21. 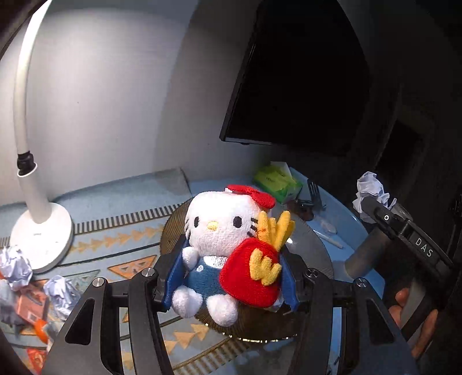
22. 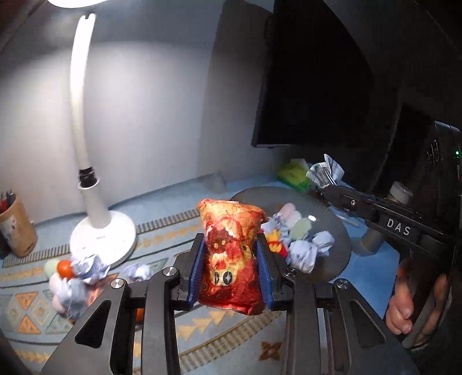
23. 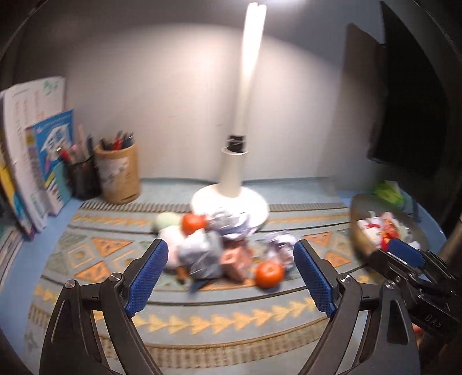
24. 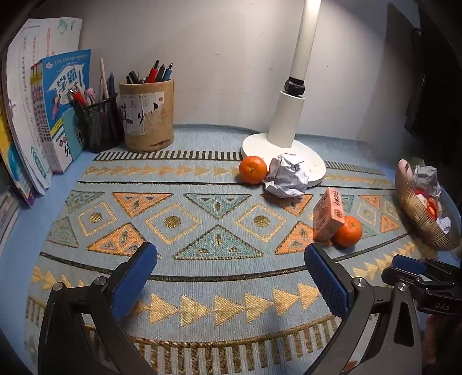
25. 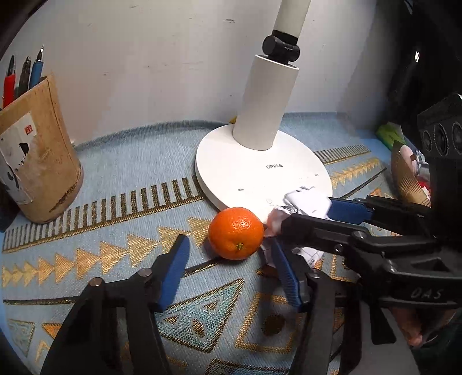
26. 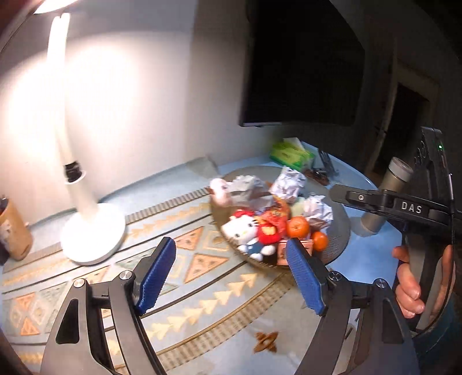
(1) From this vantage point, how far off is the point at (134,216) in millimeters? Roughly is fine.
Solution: 341 millimetres
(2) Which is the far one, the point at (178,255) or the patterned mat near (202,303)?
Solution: The point at (178,255)
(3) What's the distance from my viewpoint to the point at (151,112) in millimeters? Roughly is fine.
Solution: 335 millimetres
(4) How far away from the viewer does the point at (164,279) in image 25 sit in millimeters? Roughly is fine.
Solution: 71 millimetres
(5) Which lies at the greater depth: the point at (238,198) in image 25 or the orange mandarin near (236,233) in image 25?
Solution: The point at (238,198) in image 25
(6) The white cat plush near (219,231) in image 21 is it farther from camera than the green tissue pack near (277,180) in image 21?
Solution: No
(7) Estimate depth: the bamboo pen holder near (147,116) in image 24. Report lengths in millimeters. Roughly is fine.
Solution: 237 millimetres
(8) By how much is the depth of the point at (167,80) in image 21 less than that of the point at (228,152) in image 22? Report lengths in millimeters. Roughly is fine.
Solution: 231 millimetres
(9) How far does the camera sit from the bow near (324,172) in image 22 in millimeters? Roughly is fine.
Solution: 181 millimetres
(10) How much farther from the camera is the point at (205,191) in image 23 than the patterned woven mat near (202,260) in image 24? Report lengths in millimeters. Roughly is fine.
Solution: 233 millimetres
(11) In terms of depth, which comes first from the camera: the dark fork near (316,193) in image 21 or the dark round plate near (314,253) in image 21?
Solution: The dark round plate
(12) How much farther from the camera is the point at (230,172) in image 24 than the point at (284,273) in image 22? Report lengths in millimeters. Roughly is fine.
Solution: 189 millimetres
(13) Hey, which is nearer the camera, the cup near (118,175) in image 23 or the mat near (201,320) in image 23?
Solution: The mat
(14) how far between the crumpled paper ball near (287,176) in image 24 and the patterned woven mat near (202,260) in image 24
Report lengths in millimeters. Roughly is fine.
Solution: 143 millimetres
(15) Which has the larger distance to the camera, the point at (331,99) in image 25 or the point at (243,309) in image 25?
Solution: The point at (331,99) in image 25
